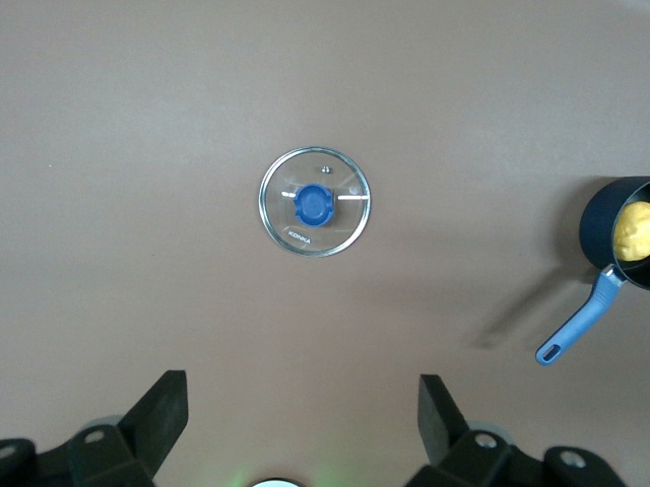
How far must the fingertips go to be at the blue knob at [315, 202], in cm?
42.2 cm
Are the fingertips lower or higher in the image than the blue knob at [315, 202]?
lower
